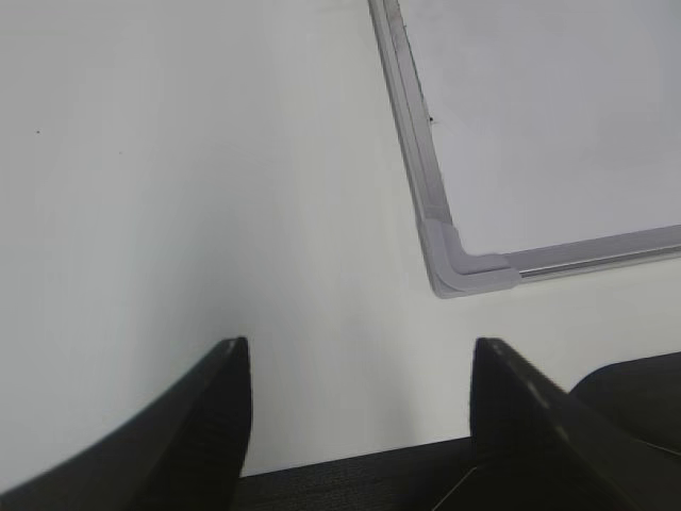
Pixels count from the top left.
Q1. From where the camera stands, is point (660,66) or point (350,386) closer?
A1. point (350,386)

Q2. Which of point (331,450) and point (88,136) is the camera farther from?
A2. point (88,136)

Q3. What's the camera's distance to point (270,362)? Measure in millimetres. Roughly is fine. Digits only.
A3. 307

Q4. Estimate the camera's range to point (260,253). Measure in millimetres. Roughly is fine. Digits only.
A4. 330

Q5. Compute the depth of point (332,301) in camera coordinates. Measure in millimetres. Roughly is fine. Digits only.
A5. 317

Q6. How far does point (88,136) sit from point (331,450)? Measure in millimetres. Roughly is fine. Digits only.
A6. 263

